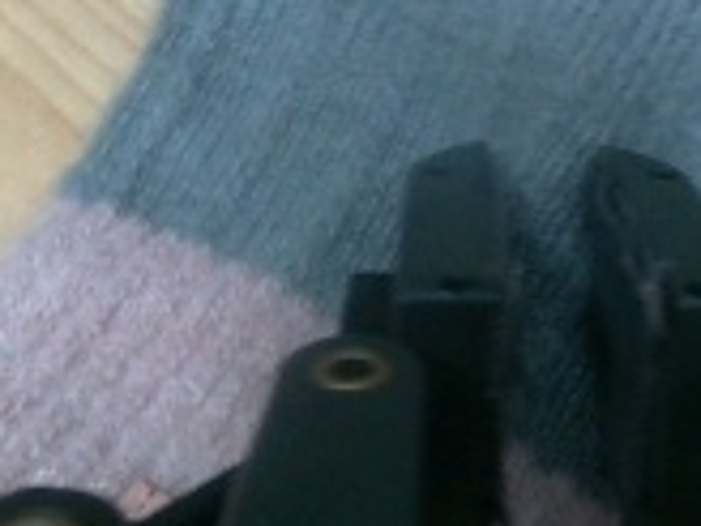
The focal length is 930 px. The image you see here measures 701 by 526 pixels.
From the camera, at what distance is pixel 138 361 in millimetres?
94

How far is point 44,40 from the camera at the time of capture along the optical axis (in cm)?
13.0

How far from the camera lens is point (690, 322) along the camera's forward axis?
0.070 metres

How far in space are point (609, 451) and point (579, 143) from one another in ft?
0.106

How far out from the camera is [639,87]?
96mm

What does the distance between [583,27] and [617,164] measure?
0.057 feet

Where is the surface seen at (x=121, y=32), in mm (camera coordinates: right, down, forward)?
(-31, -32, 130)

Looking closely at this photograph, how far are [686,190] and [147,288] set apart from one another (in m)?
0.054

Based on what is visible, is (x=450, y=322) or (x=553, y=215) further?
(x=553, y=215)

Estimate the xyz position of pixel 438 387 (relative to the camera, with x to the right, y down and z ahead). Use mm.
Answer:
(7, 9, 72)

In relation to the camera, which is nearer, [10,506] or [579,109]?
[10,506]

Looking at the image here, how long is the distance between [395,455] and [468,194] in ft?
0.106

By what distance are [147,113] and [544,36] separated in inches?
1.74

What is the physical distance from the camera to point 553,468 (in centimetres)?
8.8

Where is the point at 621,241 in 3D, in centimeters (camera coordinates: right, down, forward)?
(2.4, -0.2, 8.2)

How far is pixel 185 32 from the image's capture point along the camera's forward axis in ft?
0.342

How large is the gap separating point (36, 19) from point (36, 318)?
5.3 cm

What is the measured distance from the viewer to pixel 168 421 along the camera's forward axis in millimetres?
92

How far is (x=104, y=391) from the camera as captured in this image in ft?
0.307

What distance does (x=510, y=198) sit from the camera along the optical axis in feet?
0.316
